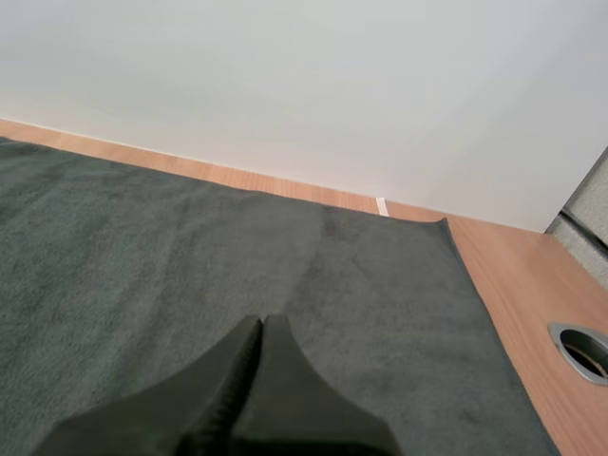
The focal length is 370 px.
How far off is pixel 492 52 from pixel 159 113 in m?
0.38

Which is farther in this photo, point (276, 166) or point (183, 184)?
point (276, 166)

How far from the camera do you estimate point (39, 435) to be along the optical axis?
18.8 centimetres

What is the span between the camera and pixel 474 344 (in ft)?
1.04

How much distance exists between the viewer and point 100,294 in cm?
26.6

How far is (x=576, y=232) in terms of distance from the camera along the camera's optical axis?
1.637ft

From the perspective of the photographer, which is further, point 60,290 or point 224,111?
point 224,111

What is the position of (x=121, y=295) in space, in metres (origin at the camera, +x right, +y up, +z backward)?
(-0.138, -0.048, -0.270)

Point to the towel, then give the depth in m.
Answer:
[142,237], 0.326 m

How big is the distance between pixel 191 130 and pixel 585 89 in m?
0.46

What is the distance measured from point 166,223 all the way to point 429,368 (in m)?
0.26

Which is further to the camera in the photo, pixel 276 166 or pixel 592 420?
pixel 276 166

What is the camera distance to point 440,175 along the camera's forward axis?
18.95 inches

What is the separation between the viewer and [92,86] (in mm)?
416

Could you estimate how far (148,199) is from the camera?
0.37 meters

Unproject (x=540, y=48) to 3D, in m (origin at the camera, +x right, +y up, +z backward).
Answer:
(0.250, 0.197, -0.393)

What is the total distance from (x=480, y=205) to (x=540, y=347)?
0.23m

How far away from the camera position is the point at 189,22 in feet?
1.24
